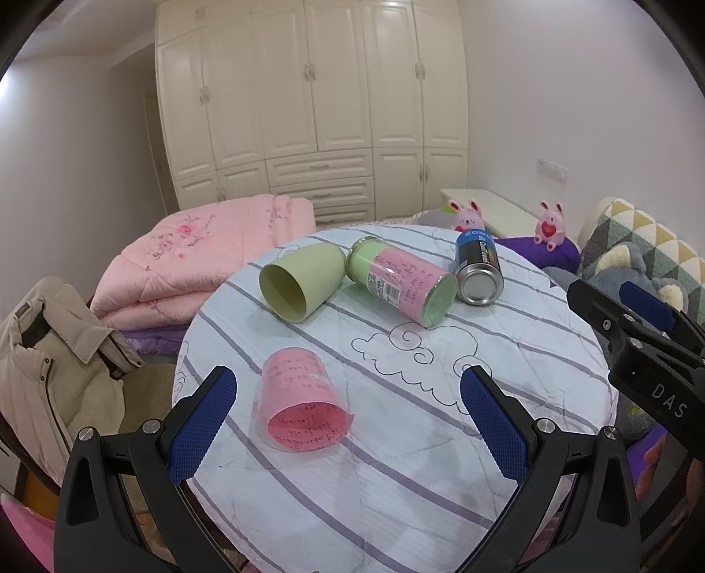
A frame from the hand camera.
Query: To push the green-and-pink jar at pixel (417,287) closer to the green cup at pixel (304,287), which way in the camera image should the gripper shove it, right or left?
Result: left
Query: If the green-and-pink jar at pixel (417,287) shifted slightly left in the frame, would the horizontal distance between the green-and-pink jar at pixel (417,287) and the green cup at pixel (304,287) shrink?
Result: yes
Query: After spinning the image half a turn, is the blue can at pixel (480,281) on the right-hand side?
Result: no
